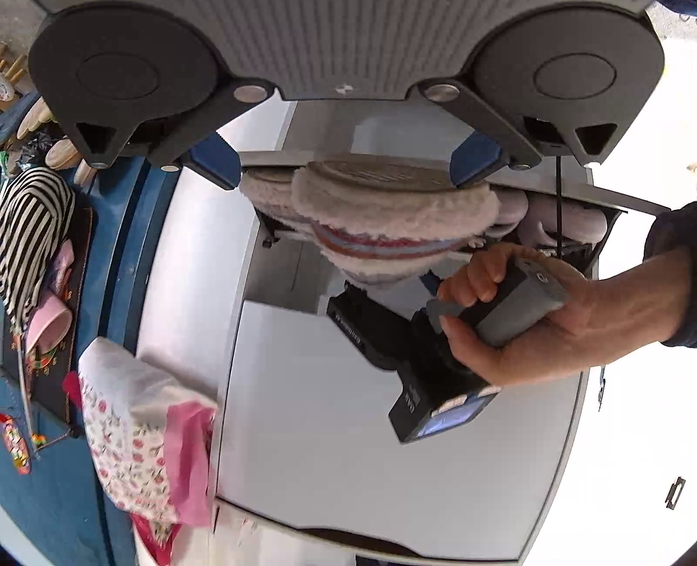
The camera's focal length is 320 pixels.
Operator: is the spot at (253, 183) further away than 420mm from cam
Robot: No.
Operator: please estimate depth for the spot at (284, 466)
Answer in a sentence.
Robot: The spot at (284, 466) sits about 359mm away.
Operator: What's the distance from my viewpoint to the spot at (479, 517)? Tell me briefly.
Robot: Close to 293mm.
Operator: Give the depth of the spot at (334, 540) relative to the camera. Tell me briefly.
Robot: Close to 312mm.
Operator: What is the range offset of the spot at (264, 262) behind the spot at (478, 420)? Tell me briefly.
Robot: by 163mm
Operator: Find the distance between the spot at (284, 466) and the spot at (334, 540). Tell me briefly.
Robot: Somewhere around 129mm.
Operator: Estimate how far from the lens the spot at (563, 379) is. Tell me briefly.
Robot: About 313mm from the camera.
